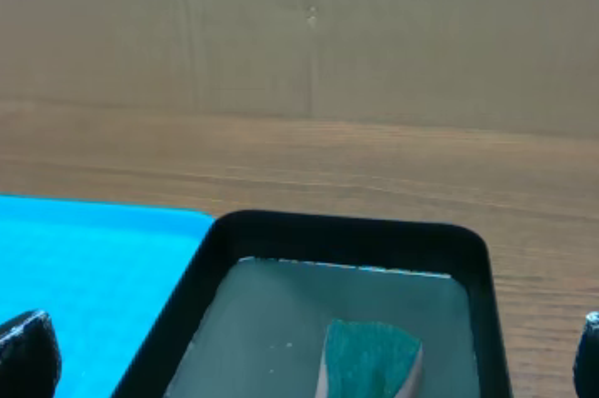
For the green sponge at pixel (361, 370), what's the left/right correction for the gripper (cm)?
right by 2.4 centimetres
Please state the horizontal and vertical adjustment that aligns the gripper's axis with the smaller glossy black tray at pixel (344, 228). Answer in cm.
right by 2.0 centimetres / down by 14.6 centimetres
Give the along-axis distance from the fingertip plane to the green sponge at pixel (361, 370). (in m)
around 0.134 metres
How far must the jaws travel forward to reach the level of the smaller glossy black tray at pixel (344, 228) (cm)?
around 25.5 centimetres
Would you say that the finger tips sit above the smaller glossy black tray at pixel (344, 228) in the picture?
no
